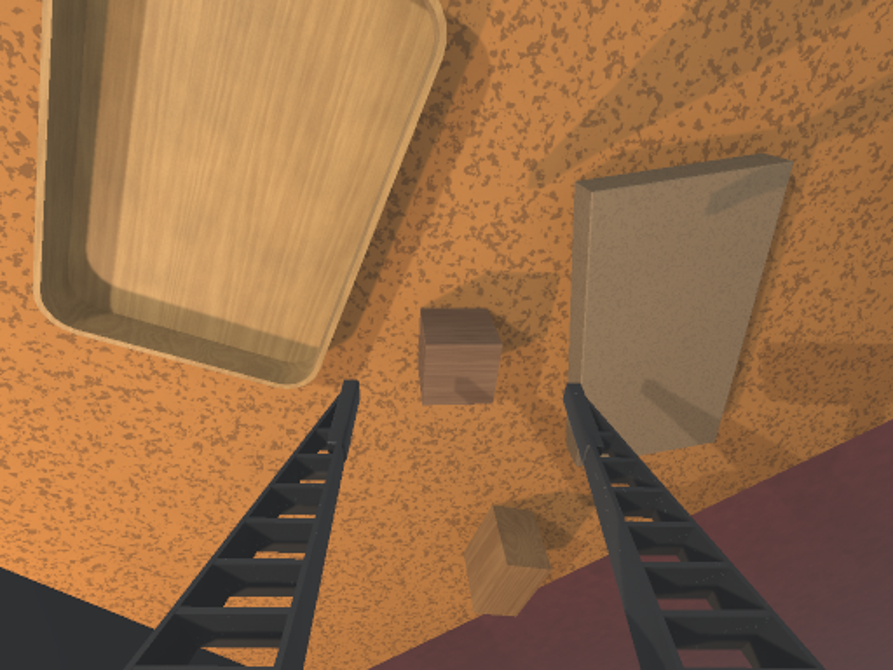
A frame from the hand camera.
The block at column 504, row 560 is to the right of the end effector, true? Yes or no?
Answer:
Yes
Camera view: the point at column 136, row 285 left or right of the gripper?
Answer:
Left
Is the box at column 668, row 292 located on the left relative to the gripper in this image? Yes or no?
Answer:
No
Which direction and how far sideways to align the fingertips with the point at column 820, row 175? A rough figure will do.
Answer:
Right 20 centimetres
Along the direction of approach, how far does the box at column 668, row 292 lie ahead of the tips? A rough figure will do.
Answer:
9 centimetres
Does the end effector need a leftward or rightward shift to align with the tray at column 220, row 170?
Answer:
Left
